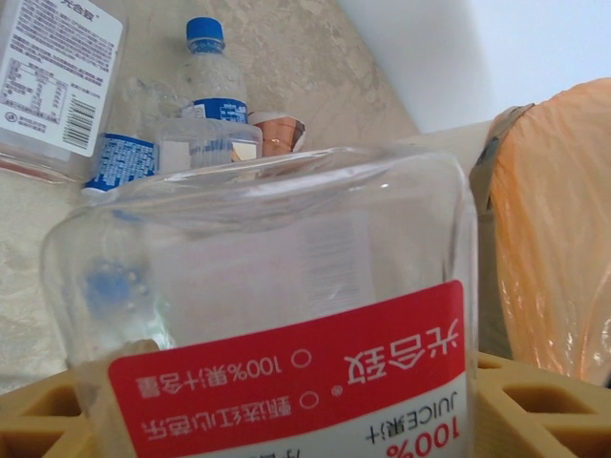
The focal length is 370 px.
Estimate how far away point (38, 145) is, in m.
0.204
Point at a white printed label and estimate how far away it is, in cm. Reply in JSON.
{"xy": [62, 43], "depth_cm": 21.3}
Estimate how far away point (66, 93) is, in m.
0.214
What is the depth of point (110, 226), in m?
0.060
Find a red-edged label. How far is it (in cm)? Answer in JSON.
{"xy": [310, 376], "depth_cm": 5.4}
